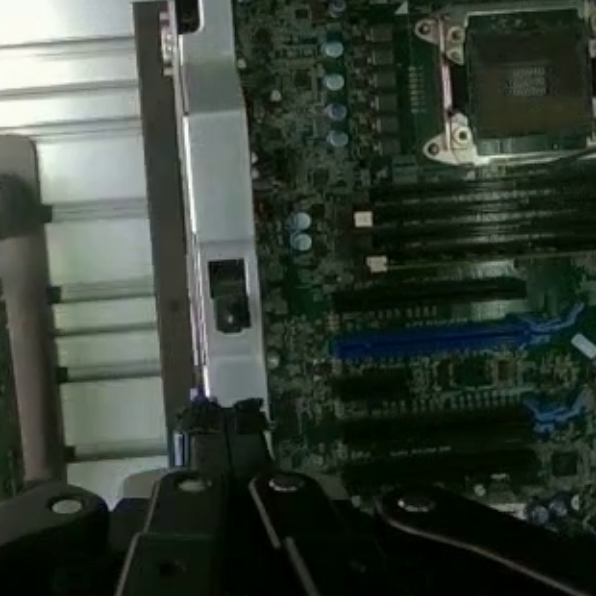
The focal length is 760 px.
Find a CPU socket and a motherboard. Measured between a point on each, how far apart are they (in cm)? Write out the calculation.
CPU socket: at (529, 72), depth ≈ 35.2 cm
Motherboard: at (525, 120), depth ≈ 35.3 cm
Offset across the image ≈ 2.3 cm
Depth offset = 35.3 − 35.2 = 0.1 cm
Total distance = √(offset across the image² + depth offset²) = √(2.3² + 0.1²) = 2.3 cm
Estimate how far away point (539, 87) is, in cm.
35.3
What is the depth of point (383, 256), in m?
0.336
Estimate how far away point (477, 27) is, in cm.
35.2
